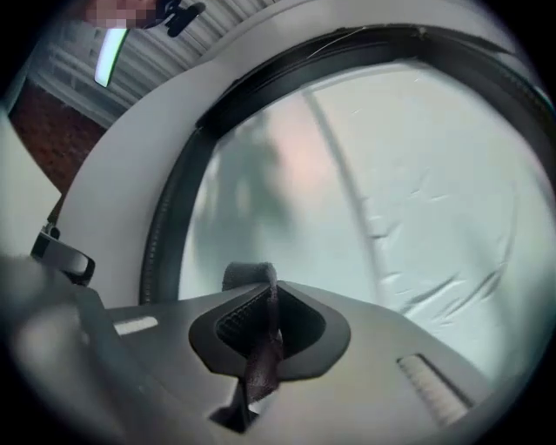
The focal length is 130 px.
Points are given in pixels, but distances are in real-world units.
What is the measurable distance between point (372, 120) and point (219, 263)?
354 mm

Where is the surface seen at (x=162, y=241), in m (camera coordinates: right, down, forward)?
(-0.295, 0.051, 0.271)

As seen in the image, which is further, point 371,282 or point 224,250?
point 224,250

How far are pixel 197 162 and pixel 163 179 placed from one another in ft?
0.46

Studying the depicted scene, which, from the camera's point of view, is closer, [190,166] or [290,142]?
[290,142]

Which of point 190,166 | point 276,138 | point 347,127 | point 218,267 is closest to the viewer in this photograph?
point 347,127

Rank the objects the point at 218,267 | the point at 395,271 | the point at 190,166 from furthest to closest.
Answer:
the point at 190,166
the point at 218,267
the point at 395,271

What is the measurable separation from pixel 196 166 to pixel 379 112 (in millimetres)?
531

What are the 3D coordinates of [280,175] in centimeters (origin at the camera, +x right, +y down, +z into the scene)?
(0.4, -7.8, 20.9)

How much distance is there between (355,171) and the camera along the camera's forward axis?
144 millimetres

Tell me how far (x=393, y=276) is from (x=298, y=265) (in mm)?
99

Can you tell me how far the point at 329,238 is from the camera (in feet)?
0.46

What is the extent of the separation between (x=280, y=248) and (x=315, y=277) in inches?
2.20

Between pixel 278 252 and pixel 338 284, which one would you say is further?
pixel 278 252

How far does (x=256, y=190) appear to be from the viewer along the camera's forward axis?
22.8cm

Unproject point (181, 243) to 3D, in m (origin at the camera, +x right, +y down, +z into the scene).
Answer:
(-0.271, 0.060, 0.320)

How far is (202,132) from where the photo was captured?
41.2 cm

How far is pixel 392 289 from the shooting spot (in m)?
0.09

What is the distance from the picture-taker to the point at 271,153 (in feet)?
0.80

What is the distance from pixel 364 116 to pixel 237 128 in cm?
42.2

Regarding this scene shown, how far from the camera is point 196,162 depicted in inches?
15.99

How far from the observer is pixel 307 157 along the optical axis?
0.19 meters

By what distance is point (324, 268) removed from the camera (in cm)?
13.1
